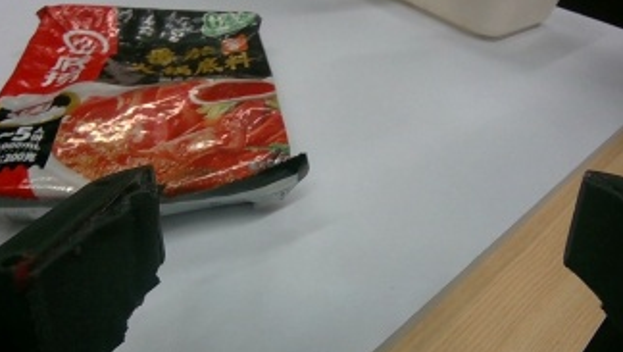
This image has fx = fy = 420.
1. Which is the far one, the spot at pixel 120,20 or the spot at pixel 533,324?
spot at pixel 120,20
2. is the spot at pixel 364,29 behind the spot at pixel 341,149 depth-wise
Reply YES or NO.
YES
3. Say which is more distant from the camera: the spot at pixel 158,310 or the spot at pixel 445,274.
spot at pixel 445,274
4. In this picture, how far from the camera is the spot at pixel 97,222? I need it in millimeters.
70
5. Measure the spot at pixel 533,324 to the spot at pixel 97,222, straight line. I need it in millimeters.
202
